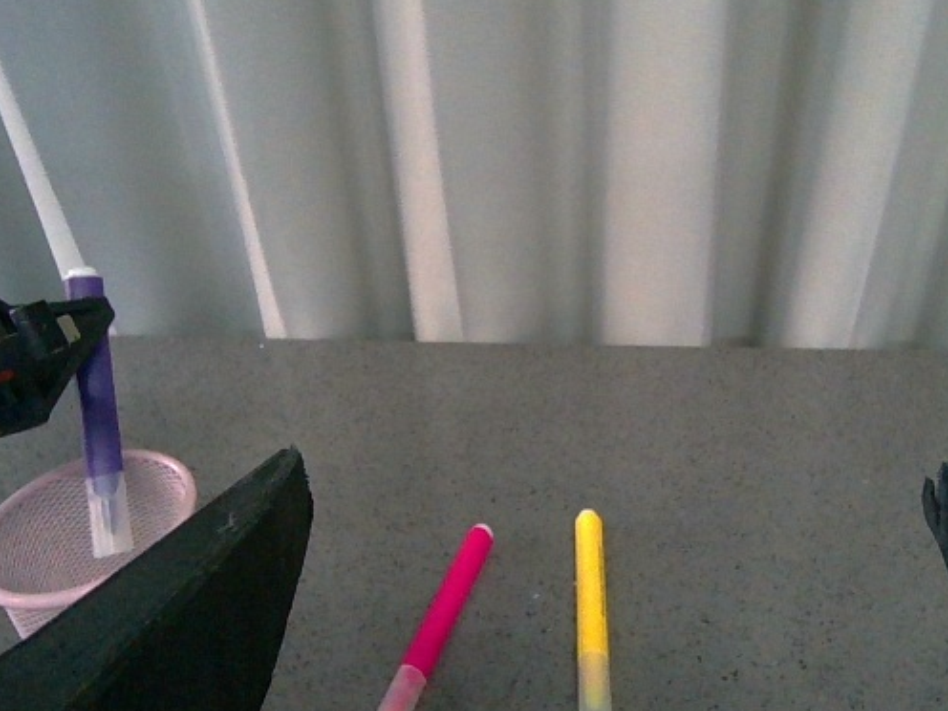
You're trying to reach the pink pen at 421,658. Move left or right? left
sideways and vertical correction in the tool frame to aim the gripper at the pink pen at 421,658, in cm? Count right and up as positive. -7.0, -26.7
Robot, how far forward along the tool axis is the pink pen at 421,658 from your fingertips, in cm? 16.0
